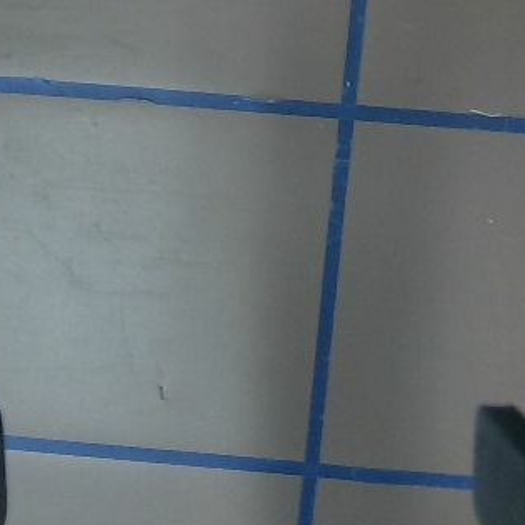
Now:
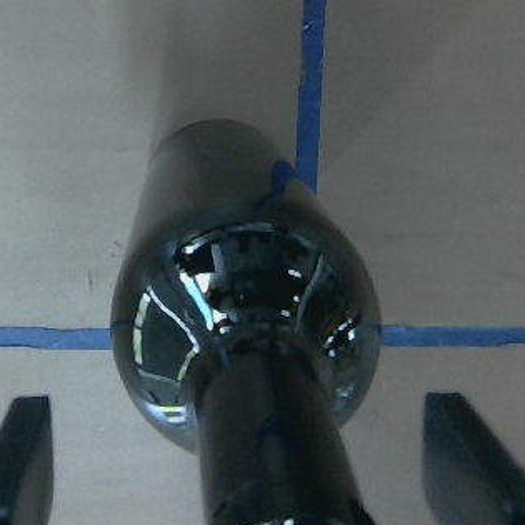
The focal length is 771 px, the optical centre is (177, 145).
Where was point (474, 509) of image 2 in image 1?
on the gripper
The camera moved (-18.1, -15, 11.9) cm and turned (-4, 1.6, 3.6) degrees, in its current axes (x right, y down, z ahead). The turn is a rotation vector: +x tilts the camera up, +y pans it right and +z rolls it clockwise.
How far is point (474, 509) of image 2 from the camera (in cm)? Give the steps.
Match in image 1: it moves with the camera, so can't triangulate
Depth ~ 12.6 cm
